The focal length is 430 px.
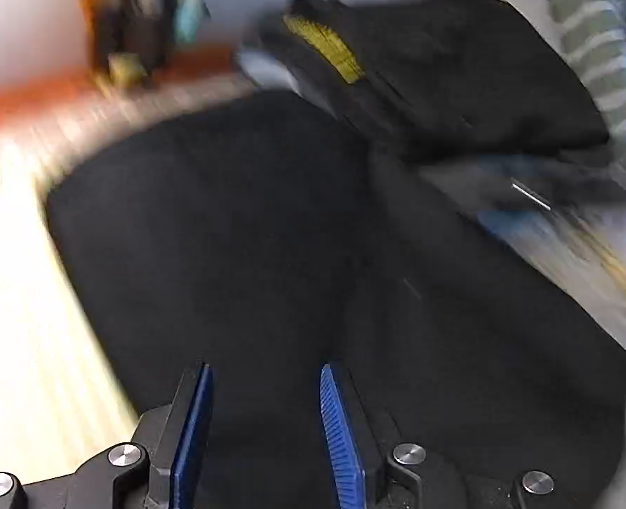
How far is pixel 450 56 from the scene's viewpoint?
28.1 centimetres

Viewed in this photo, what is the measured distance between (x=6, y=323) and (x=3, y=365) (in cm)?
2.3

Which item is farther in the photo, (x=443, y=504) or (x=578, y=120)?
(x=578, y=120)

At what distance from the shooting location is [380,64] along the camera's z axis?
0.26m

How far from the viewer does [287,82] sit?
1.021ft

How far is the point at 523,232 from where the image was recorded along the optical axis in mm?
305

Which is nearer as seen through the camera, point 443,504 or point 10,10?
point 443,504

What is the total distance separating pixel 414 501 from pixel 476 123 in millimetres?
220

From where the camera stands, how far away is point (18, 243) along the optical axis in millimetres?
195

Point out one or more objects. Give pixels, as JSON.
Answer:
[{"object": "black pants", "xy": [276, 252]}]

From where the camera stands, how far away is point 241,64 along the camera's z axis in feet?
1.21

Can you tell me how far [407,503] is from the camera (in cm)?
6.7

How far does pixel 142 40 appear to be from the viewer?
0.29 meters

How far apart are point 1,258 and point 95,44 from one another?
0.725ft

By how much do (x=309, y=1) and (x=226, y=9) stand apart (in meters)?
0.14

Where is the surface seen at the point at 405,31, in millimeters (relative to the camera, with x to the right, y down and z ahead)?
(74, -170, 293)

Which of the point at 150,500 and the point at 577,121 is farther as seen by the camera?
the point at 577,121

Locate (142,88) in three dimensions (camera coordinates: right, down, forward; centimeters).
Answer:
(-13.9, -13.8, 31.8)
